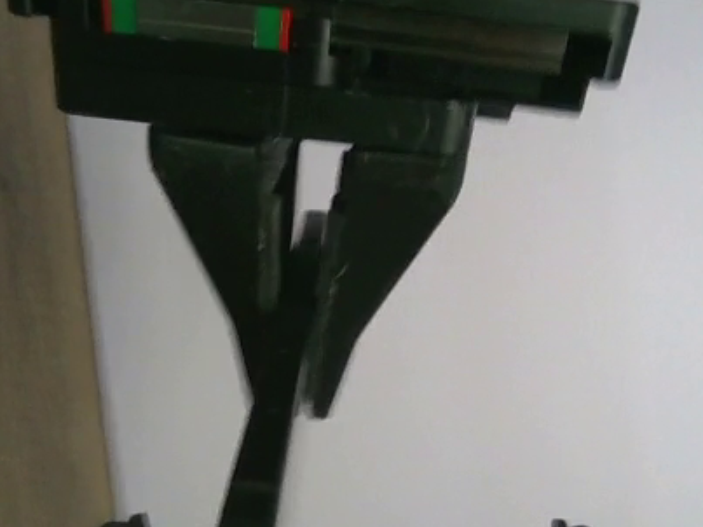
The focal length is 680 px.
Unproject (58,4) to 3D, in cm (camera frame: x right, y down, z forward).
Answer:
(-4.7, -4.1, 11.1)

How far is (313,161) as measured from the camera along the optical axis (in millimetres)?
527

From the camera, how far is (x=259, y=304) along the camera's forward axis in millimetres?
136

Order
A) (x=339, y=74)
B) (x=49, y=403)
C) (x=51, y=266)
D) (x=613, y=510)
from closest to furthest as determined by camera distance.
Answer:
(x=339, y=74) < (x=49, y=403) < (x=51, y=266) < (x=613, y=510)

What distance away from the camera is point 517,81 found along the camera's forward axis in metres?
0.115

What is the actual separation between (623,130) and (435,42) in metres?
0.438

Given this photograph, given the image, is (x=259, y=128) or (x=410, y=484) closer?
(x=259, y=128)

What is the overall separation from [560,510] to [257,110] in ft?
1.555

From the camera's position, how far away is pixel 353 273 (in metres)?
0.131

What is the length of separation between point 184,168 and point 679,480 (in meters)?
0.493

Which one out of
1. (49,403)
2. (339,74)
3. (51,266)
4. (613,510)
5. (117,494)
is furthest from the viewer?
(117,494)

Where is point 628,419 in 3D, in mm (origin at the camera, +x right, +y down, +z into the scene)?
(205, 116, 496)

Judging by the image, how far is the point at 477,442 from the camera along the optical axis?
0.508m

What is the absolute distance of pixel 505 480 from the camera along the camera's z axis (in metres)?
0.505

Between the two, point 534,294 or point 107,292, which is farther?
point 107,292

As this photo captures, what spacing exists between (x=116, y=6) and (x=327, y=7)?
33mm

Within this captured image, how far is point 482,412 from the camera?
20.01 inches

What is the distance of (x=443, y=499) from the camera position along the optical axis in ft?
1.673

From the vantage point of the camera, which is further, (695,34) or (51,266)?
(695,34)

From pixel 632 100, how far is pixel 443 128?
0.444 meters

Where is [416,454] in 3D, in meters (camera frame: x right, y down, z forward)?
(0.050, 0.147, 0.513)

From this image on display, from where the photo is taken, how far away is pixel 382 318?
51.7cm

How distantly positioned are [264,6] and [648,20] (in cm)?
47.7
